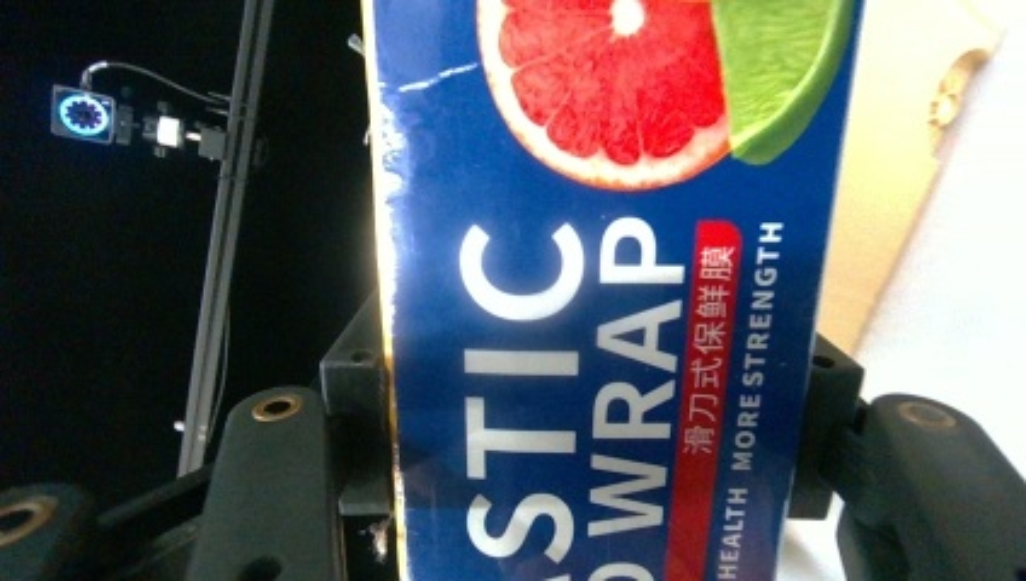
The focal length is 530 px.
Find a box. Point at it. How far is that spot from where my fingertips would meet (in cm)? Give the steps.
Where the fingertips would meet: at (553, 320), depth ≈ 11.2 cm
Box: at (603, 269), depth ≈ 6.5 cm
Forward = object depth − fingertip depth = 6.5 − 11.2 = -4.7 cm
Right of the fingertips ≈ 0.3 cm
Down from the fingertips ≈ -0.9 cm
Distance = √(forward² + right² + down²) = √((-4.7)² + 0.3² + (-0.9)²) = 4.8 cm
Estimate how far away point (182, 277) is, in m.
0.865
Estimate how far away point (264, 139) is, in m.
0.854
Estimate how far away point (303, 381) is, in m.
0.955
